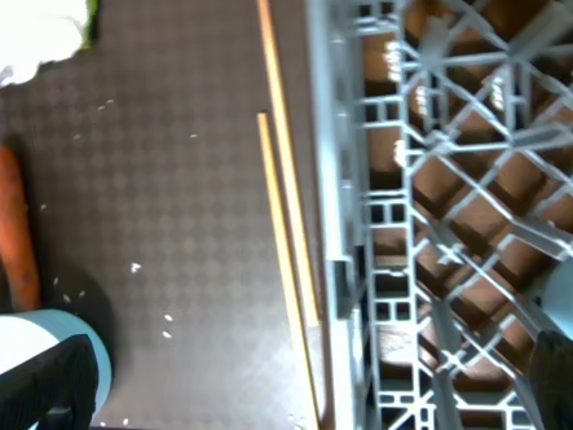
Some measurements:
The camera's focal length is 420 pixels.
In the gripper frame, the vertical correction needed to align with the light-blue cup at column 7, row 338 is 14.3 centimeters down.
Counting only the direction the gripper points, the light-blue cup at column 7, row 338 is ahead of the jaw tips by 17.2 centimeters.
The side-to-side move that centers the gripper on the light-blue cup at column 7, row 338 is 23.5 centimeters left.
